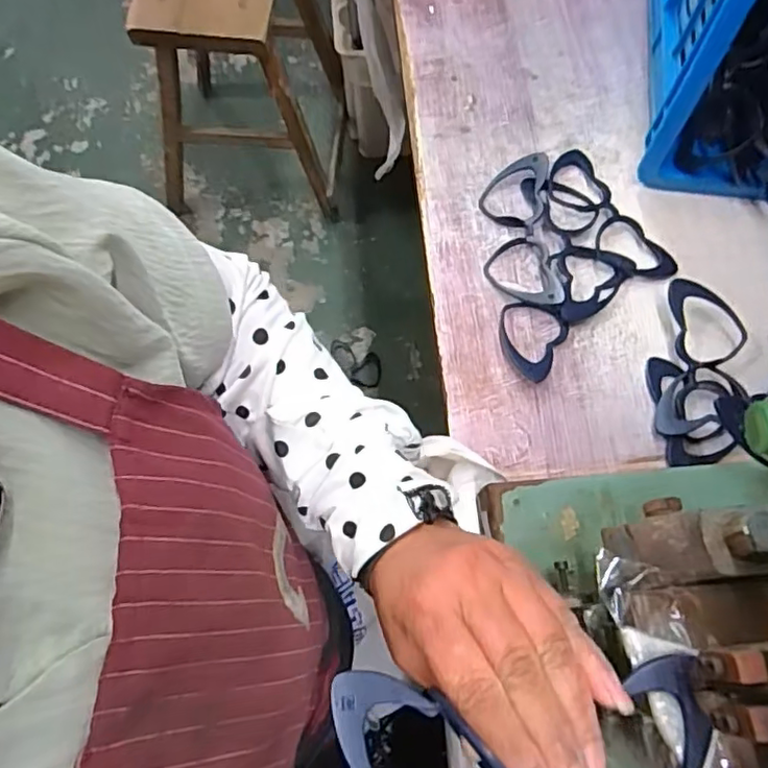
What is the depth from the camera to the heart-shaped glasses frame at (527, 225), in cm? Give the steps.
Opposite edges: (524, 156), (541, 305)
True span across the view ≈ 13.2 cm
Span in pixels = √((541 - 524)² + (305 - 156)²) = 150 px
Focal length ≈ 620 px
Depth = focal length × true span / span in pixels = 620 × 13.2 / 150 = 54.6 cm
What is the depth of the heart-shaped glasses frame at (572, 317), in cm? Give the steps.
Opposite edges: (619, 255), (518, 374)
True span across the view ≈ 13.1 cm
Span in pixels = √((619 - 518)² + (374 - 255)²) = 156 px
Depth = focal length × true span / span in pixels = 620 × 13.1 / 156 = 52.1 cm
